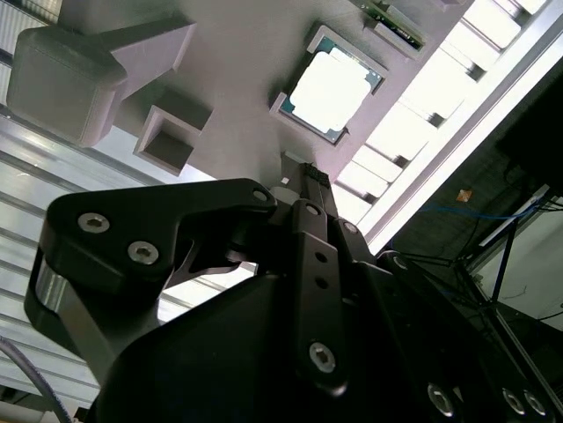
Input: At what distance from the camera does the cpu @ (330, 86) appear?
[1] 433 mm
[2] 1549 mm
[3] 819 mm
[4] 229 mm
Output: [4] 229 mm
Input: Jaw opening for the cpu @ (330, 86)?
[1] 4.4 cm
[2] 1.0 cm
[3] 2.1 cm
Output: [1] 4.4 cm
